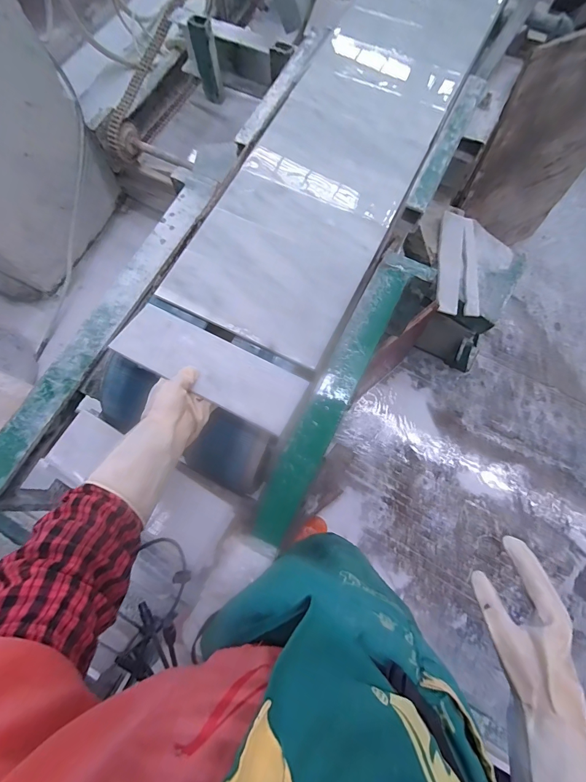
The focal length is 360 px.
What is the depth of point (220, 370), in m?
0.555
